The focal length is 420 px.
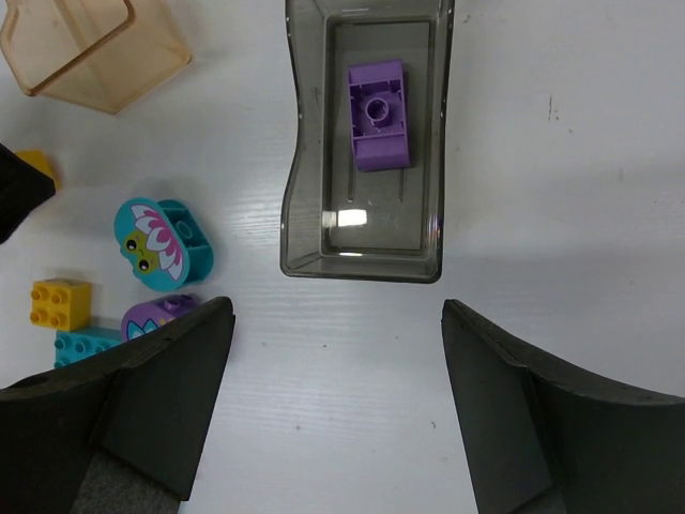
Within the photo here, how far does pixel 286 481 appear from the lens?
29.3 cm

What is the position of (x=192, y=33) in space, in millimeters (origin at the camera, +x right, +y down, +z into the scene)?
(-106, -146, 276)

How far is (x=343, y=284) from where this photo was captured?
274mm

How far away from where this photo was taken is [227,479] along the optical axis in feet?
0.986

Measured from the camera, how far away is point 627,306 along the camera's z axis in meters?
0.245

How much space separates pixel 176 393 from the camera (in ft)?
0.338

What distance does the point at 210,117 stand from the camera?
10.99 inches

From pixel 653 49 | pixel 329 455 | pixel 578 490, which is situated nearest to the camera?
pixel 578 490

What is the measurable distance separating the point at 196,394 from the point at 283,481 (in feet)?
0.704

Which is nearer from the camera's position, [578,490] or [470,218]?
[578,490]

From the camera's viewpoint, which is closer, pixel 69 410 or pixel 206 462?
pixel 69 410

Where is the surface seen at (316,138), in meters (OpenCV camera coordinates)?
(-0.021, -0.069, 0.251)

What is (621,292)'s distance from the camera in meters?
0.245

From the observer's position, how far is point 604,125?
0.239m

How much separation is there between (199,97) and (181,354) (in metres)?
0.224

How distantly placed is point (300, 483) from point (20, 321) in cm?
24.6

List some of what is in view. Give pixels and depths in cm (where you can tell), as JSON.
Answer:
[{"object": "peach bin", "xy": [91, 48], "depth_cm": 22.0}, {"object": "purple brick", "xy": [378, 114], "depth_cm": 24.3}, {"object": "dark grey bin", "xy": [364, 263]}]

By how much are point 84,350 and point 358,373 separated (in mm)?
191
